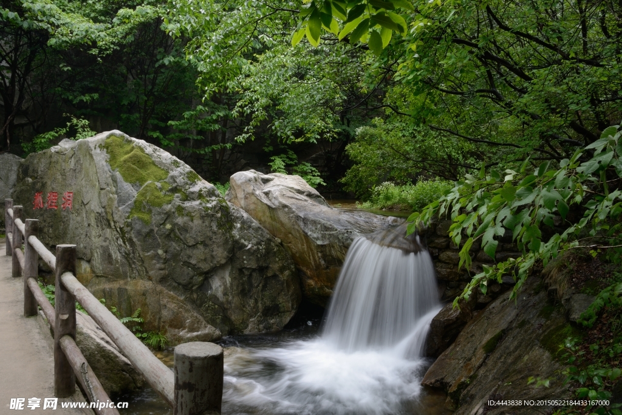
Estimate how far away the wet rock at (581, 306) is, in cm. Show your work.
Edges: (594, 295), (571, 321)
True size ≈ 30.6 cm
Size in the image = √((594 − 571)² + (321 − 295)²) = 35 px
Focal length ≈ 420 px
Distance = focal length × true size / size in the image = 420 × 30.6 / 35 = 367.2 cm
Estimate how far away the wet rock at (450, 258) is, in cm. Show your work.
Edges: (439, 254), (459, 258)
True size ≈ 33.1 cm
Size in the image = √((459 − 439)² + (258 − 254)²) = 20 px
Distance = focal length × true size / size in the image = 420 × 33.1 / 20 = 695.1 cm
